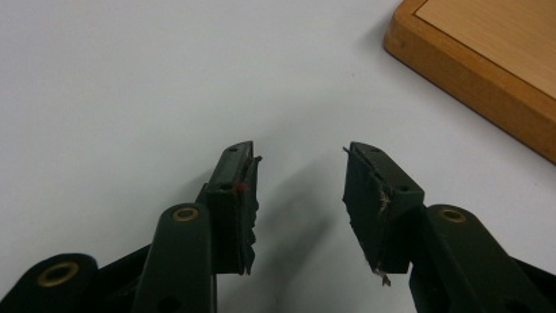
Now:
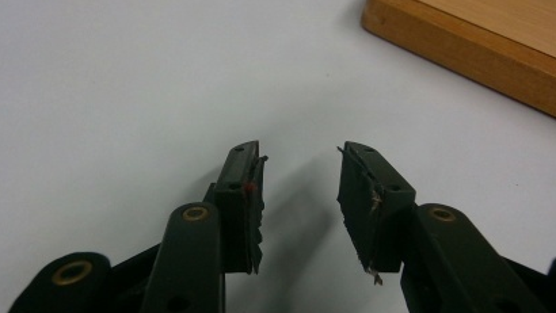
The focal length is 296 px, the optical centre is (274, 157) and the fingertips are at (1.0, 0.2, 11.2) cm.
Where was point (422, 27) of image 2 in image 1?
[439, 57]
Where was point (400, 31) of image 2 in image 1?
[418, 58]
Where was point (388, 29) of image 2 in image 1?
[407, 53]
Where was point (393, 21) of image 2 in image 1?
[413, 46]
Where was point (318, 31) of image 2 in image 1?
[340, 48]
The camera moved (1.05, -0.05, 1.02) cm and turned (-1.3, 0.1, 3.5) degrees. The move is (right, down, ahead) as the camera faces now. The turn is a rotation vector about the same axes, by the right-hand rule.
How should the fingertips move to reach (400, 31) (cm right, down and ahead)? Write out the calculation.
Same point in image 1: (418, 58)
Lens distortion: small
With the camera's turn undone = (418, 58) rotated by (1.3, -0.1, -3.5) degrees = (412, 42)
Disparity in x = 412 − 400 = 12 px
Pixels from centre = 412 − 274 = 138 px
Depth = (focal length × move right − pixels from centre × move ahead) ÷ disparity = (296 × 1.05 − 138 × 1.02) ÷ 12 = (310.8 − 140.76) ÷ 12 = 170.04 ÷ 12 = 14.2 cm
Right of the camera = (x − centre x) × depth ÷ focal length = (400 − 274) × 14.2 ÷ 296 = 6.0 cm
Down from the camera = (y − centre y) × depth ÷ focal length = (31 − 157) × 14.2 ÷ 296 = -6.0 cm
From the fingertips = (right, down, depth) − fingertips = (6.0, -6.0, 14.2) − (1.0, 0.2, 11.2) = (5.0, -6.2, 3.0) cm
Would closing now pinch that exact spot? no
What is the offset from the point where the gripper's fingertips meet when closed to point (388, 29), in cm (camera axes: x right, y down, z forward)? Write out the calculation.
Same point in image 1: (407, 53)
Lens distortion: small
With the camera's turn undone = (407, 53) rotated by (1.3, -0.1, -3.5) degrees = (401, 37)
Disparity in x = 401 − 388 = 13 px
Pixels from centre = 401 − 274 = 127 px
Depth = (focal length × move right − pixels from centre × move ahead) ÷ disparity = (296 × 1.05 − 127 × 1.02) ÷ 13 = (310.8 − 129.54) ÷ 13 = 181.26 ÷ 13 = 13.9 cm
Right of the camera = (x − centre x) × depth ÷ focal length = (388 − 274) × 13.9 ÷ 296 = 5.4 cm
Down from the camera = (y − centre y) × depth ÷ focal length = (29 − 157) × 13.9 ÷ 296 = -6.0 cm
From the fingertips = (right, down, depth) − fingertips = (5.4, -6.0, 13.9) − (1.0, 0.2, 11.2) = (4.4, -6.2, 2.7) cm
Would closing now pinch that exact spot? no
